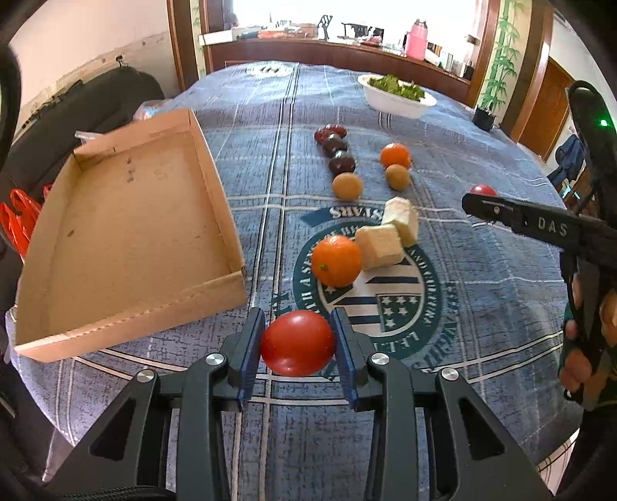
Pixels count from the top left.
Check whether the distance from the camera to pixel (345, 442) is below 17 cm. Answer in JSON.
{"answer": true}
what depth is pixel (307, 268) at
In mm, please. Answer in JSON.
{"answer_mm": 173}
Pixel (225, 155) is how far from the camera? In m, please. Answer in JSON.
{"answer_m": 0.258}
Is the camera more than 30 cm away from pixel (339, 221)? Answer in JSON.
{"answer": false}
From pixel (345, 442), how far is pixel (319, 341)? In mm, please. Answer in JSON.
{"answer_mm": 71}
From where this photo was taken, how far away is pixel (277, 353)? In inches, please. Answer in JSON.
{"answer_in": 3.8}
